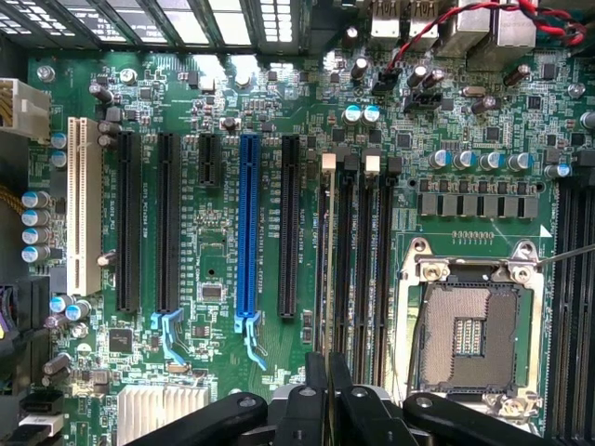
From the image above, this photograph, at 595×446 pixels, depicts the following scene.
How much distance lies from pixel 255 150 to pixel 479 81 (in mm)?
120

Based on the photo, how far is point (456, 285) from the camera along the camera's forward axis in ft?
0.62

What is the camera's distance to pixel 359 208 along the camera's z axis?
7.37 inches

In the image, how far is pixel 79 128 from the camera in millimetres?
173

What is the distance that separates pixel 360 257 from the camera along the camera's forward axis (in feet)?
0.62

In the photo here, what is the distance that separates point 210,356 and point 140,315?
1.67 inches

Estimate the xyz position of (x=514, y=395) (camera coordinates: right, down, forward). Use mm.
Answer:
(114, 88, 190)

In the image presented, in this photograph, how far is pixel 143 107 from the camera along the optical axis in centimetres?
18.6

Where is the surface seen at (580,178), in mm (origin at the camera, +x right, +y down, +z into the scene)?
(137, -23, 175)

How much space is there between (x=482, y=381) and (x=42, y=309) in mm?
230

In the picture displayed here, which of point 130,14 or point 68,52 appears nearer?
point 130,14

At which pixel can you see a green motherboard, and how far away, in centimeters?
(214, 269), 19.0 centimeters

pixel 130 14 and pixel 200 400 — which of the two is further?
pixel 200 400

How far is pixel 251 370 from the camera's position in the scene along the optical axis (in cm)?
19.2

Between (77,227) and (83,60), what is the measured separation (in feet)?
0.28

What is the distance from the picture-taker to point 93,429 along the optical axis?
19.3 cm

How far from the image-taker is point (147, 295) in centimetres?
19.0
